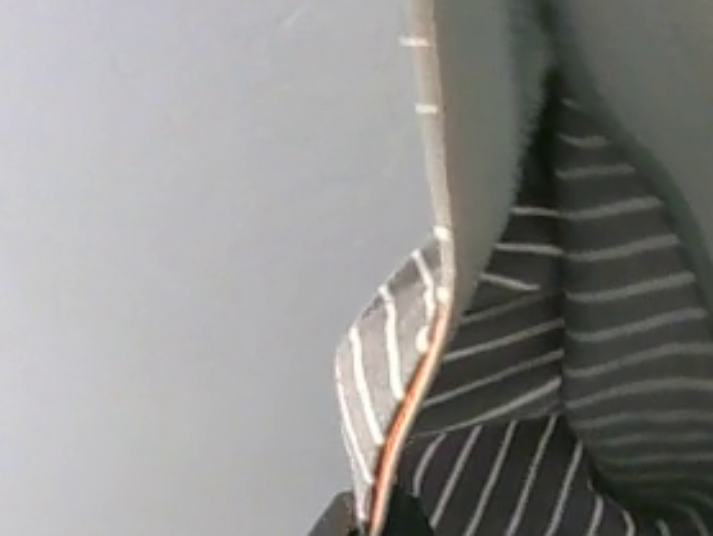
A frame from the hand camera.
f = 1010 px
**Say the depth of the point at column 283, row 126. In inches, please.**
30.6 in

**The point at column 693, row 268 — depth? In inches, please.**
5.6 in

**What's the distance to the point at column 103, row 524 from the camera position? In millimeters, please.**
829 mm

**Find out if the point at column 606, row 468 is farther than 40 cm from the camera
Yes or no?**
no

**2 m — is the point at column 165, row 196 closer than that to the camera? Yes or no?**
yes

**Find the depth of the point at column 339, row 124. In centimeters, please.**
78.3 cm

